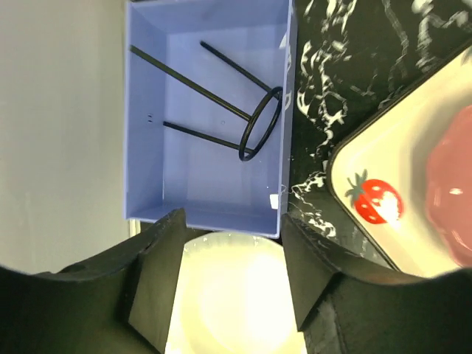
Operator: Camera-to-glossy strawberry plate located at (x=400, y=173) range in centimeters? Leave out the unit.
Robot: 29.2
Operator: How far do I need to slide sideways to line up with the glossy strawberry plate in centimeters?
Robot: right by 16.9
